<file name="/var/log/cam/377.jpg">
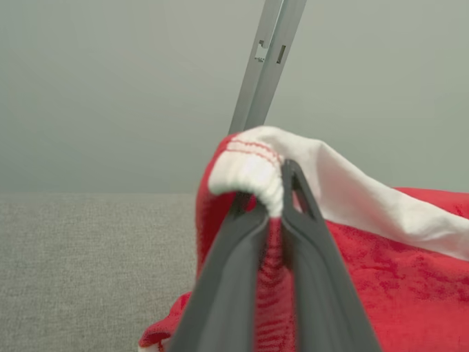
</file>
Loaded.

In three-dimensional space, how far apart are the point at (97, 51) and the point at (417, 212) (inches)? That's roughly 20.0 inches.
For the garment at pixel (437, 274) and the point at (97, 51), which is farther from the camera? The point at (97, 51) sits farther back.
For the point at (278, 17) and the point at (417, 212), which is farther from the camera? The point at (278, 17) is farther.
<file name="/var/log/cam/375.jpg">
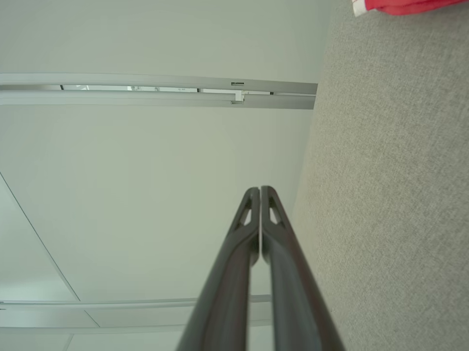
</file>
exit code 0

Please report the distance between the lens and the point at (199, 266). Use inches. Somewhere near 42.9 inches.
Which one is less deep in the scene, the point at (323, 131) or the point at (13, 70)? The point at (323, 131) is nearer the lens.
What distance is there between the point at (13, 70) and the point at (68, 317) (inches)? Approximately 48.5 inches.
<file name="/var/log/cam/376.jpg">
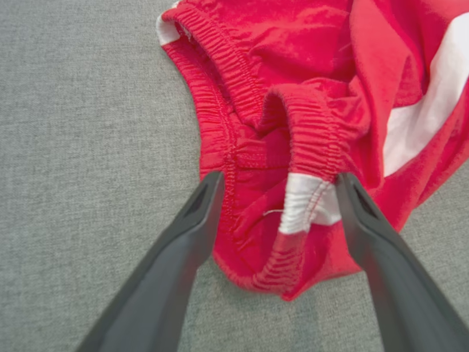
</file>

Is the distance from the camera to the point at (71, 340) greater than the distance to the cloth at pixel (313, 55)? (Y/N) N.
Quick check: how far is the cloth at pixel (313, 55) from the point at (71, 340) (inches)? Estimated: 7.5 inches.
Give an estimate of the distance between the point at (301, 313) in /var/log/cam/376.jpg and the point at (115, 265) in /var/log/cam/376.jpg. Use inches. My estimate is 3.5 inches.
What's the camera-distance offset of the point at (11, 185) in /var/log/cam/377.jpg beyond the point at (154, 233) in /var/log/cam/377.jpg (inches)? by 11.0 inches
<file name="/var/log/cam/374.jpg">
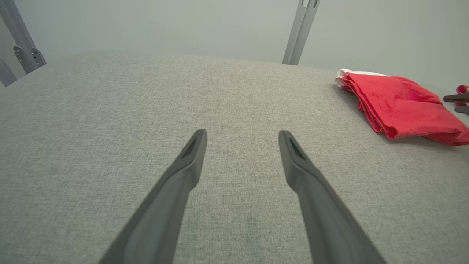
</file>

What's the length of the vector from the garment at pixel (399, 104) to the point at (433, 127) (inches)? Somewhere around 2.0 inches.
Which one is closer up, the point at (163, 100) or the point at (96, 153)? The point at (96, 153), I think.
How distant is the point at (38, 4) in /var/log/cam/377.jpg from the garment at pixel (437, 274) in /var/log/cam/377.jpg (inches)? Around 21.9 inches.
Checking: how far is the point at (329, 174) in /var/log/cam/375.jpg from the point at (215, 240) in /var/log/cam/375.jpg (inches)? My estimate is 30.4 inches.
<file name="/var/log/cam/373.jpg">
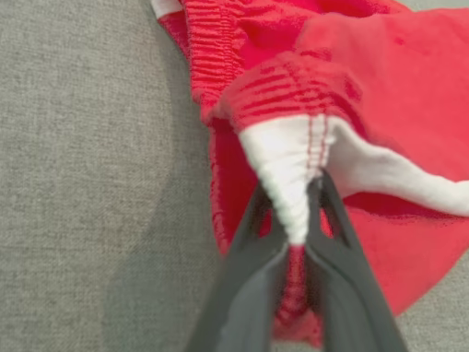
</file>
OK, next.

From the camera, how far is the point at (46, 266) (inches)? Somewhere near 5.5 inches.
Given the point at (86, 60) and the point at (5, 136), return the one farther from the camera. That's the point at (86, 60).
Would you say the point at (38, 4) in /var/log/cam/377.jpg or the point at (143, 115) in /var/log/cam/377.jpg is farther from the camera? The point at (143, 115) in /var/log/cam/377.jpg is further away.
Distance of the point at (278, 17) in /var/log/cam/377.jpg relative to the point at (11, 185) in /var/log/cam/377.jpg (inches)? Roughly 21.6 inches.
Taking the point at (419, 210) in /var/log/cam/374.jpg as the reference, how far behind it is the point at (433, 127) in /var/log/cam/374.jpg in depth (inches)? My estimate is 1.9 inches.
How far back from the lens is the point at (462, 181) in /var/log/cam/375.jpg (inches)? Looks like 4.9 inches.
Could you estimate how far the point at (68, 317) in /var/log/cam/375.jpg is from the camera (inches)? Maybe 50.4 inches.
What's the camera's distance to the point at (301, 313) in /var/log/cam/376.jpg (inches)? Around 5.1 inches.
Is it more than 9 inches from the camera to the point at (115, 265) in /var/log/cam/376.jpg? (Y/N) N.
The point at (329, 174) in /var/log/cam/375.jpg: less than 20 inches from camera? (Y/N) Y.
